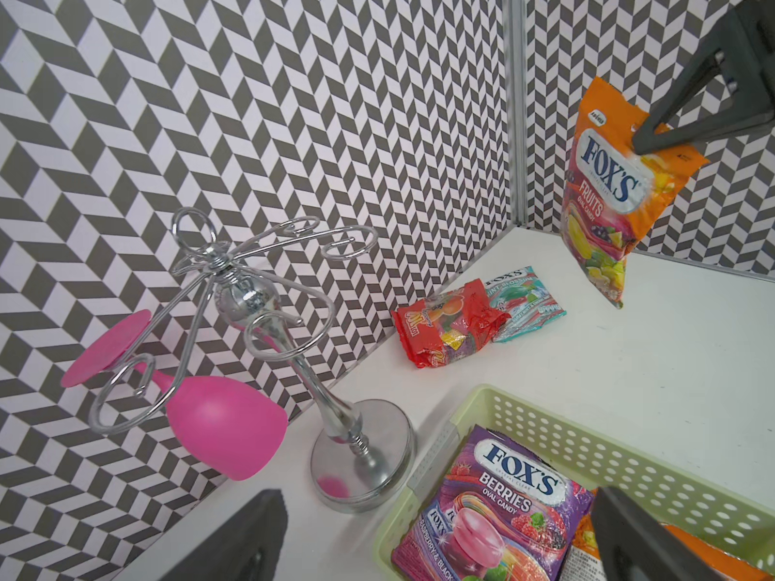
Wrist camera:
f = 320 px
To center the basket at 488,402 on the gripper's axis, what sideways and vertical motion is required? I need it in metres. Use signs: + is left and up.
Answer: (-0.081, -0.188)
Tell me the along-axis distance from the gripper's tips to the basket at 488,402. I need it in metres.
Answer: 0.251
